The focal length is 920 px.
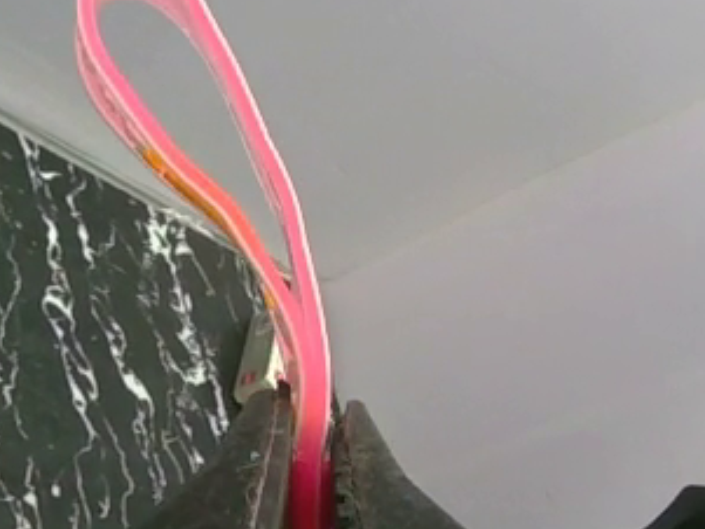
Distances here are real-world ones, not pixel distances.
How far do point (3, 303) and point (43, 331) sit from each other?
3.2 cm

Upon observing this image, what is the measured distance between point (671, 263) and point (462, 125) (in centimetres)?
23.2

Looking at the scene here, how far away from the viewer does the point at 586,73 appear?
0.824 metres

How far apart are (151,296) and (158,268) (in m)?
0.033

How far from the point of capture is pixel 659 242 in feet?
2.847

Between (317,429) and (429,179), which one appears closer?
(317,429)

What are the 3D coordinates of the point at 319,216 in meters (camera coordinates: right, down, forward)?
(-0.032, -0.046, 0.897)

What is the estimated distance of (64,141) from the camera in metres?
0.666

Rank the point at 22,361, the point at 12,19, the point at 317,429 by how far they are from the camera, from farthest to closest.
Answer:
the point at 12,19 → the point at 22,361 → the point at 317,429

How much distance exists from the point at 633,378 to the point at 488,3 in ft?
1.181

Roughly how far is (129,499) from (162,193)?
29.5cm

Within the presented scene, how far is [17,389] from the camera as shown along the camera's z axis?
504 millimetres

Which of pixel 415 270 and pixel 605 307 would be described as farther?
pixel 415 270

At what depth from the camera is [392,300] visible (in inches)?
38.34

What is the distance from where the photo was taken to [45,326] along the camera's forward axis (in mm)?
554

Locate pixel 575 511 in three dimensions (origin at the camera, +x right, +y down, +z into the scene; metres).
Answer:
(0.199, 0.221, 0.818)

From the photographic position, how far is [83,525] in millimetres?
500

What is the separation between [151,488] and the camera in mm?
572

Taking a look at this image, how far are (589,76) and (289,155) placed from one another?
0.900ft

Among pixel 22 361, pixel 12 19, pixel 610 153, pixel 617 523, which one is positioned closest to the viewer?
pixel 22 361

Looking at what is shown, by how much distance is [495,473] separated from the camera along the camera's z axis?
2.826 ft

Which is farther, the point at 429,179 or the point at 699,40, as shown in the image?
the point at 429,179

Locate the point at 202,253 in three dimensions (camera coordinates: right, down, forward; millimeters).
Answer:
(-128, -9, 783)
